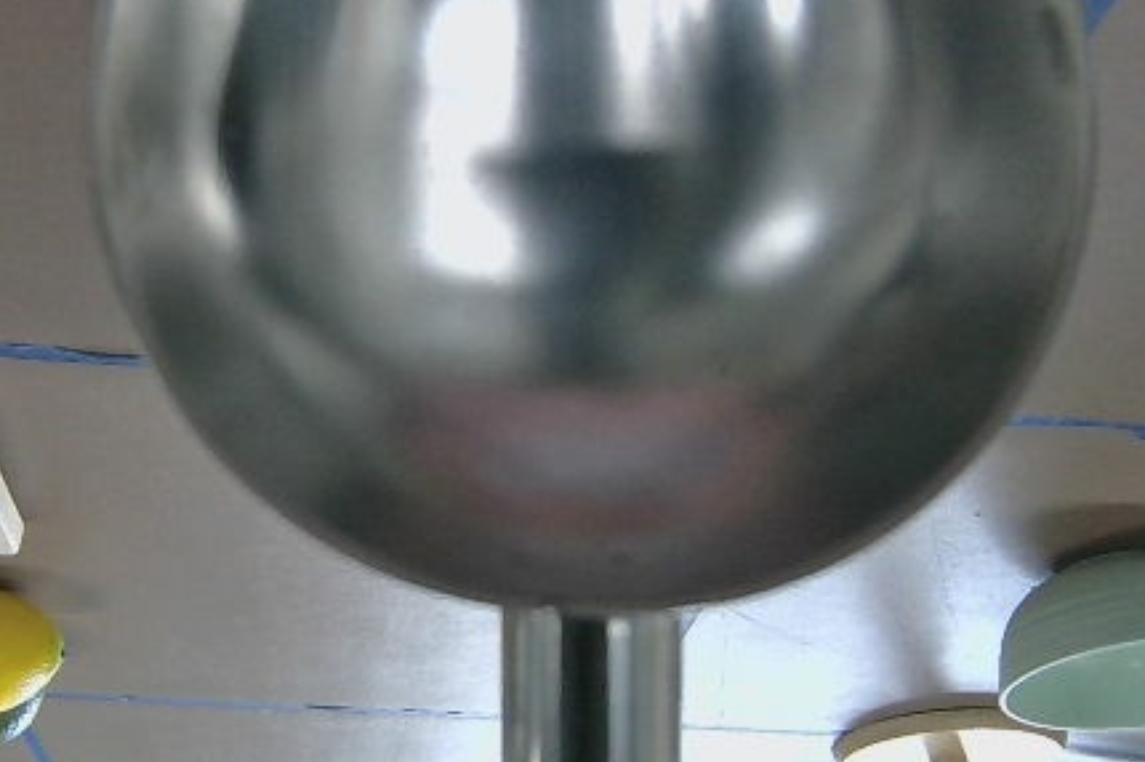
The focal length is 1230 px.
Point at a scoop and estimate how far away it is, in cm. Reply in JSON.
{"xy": [595, 102], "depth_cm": 8.2}
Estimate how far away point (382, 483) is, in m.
0.095
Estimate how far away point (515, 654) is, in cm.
10.2
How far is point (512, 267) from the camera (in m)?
0.085
